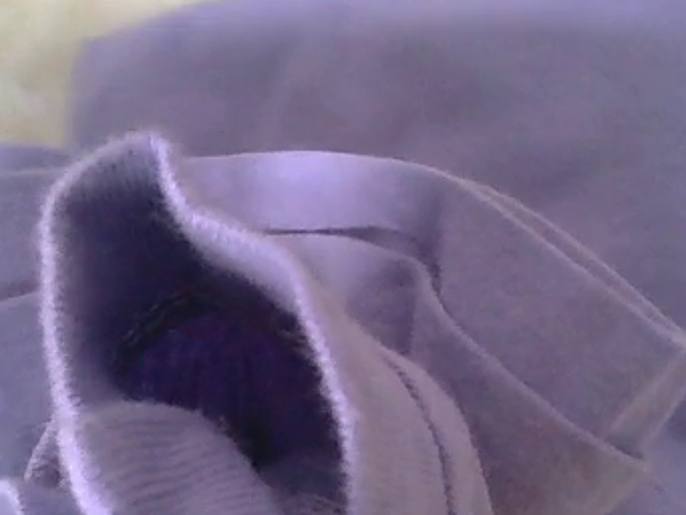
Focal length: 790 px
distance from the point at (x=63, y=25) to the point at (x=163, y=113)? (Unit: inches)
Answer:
3.3 inches.
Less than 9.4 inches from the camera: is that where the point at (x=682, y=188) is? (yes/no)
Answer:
Yes.
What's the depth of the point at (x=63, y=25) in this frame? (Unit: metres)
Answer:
0.311 metres.
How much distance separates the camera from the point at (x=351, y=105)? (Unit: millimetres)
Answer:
217 millimetres.
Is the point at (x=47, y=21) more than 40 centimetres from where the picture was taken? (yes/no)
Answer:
No.
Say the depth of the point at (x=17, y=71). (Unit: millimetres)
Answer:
319 millimetres.
